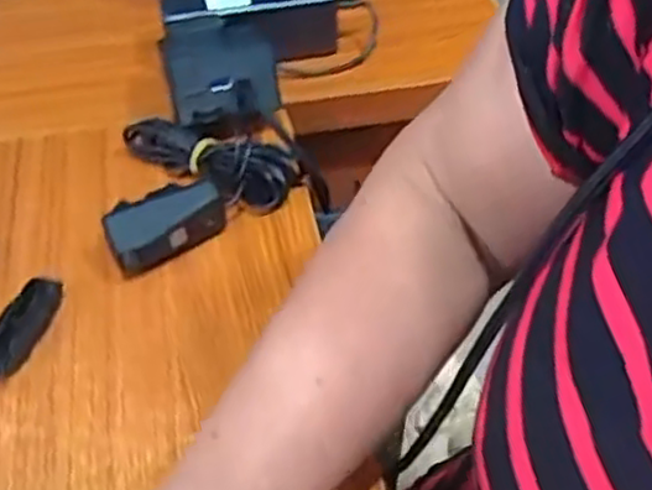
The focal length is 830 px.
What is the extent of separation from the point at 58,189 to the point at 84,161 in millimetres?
30

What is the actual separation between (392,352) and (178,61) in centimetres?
27.0

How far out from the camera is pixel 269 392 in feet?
1.051

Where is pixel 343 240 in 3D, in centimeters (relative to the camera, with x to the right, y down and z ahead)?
(0.7, -0.2, 36.0)

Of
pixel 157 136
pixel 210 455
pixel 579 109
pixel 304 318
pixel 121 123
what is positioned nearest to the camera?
pixel 579 109

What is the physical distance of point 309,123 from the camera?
619 mm

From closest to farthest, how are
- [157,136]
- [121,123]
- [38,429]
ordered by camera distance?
[38,429], [157,136], [121,123]

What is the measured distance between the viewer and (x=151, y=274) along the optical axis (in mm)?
487

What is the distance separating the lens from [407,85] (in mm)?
620

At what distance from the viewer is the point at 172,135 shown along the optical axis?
0.538m

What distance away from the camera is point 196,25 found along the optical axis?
0.567 metres

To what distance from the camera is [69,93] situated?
623 millimetres

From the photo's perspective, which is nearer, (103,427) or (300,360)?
(300,360)

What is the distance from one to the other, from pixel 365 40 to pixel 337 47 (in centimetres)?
2.7

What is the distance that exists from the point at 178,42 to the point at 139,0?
0.622 feet

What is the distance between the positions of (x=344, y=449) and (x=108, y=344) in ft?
0.605

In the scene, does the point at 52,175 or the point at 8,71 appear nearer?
the point at 52,175

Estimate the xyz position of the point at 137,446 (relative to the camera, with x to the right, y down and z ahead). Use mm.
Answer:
(-93, 99, 411)

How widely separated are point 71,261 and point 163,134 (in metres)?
0.103

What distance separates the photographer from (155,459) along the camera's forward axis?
0.405 metres

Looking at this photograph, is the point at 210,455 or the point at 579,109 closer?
the point at 579,109

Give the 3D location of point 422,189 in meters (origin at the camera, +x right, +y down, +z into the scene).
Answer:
(0.041, -0.023, 0.353)

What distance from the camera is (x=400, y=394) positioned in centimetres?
34.2
